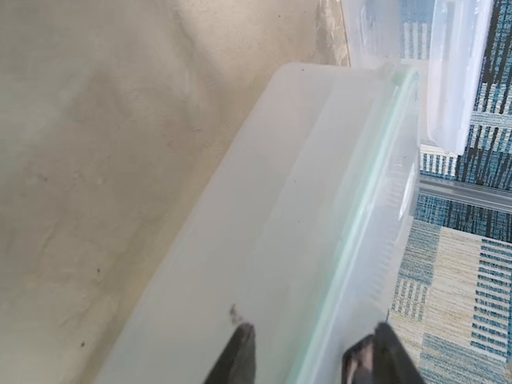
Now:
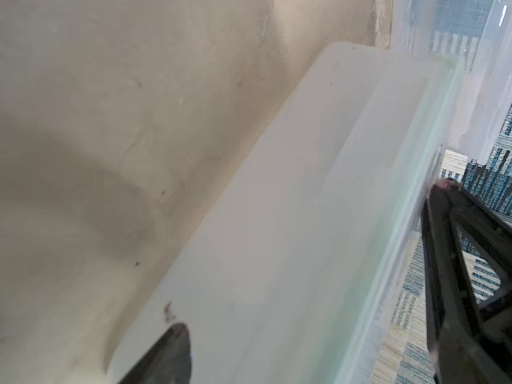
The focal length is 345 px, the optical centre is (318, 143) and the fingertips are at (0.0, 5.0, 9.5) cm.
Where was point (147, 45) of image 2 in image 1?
[45, 140]
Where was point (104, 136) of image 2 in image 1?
[13, 240]
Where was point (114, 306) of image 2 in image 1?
out of view
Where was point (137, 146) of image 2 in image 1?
[56, 236]
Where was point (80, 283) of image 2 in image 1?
[15, 381]
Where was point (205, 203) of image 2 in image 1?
[153, 265]
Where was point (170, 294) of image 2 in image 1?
[123, 365]
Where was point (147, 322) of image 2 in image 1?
out of view
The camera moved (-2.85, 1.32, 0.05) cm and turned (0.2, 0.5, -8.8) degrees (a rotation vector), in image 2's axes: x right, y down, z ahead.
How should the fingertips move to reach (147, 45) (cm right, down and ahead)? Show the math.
Match in image 1: (45, 140)
Lens distortion: small
Without the rotation = (45, 140) rotated by (-0.2, -0.5, 8.8) degrees = (44, 99)
Disparity in x = 44 - 147 = -103 px
Pixels from centre = 44 - 318 = -274 px
Depth = (focal length × move right - pixels from centre × move ahead) / disparity = (345 × (-2.85) - (-274) × 0.05) / (-103) = (-983.25 - (-13.7)) / (-103) = -969.55 / (-103) = 9.4 cm
Right of the camera ≈ -4.7 cm
Down from the camera ≈ -2.5 cm
Offset = (right, down, depth) - fingertips = (-4.7, -2.5, 9.4) - (0.0, 5.0, 9.5) = (-4.7, -7.5, -0.1) cm
Is that point where the fingertips would close? no
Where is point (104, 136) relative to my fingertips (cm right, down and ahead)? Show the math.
Match in image 1: (13, 240)
Lens distortion: small
Without the rotation = (13, 240) rotated by (-0.2, -0.5, 8.8) degrees = (-4, 194)
Disparity in x = -4 - 104 = -108 px
Pixels from centre = -4 - 318 = -322 px
Depth = (focal length × move right - pixels from centre × move ahead) / disparity = (345 × (-2.85) - (-322) × 0.05) / (-108) = (-983.25 - (-16.1)) / (-108) = -967.15 / (-108) = 9.0 cm
Right of the camera = (x - centre x) × depth / focal length = (104 - 318) × 9.0 / 345 = -5.6 cm
Down from the camera = (y - centre y) × depth / focal length = (136 - 143) × 9.0 / 345 = -0.2 cm
Offset = (right, down, depth) - fingertips = (-5.6, -0.2, 9.0) - (0.0, 5.0, 9.5) = (-5.6, -5.2, -0.5) cm
Is that point where the fingertips would close? no
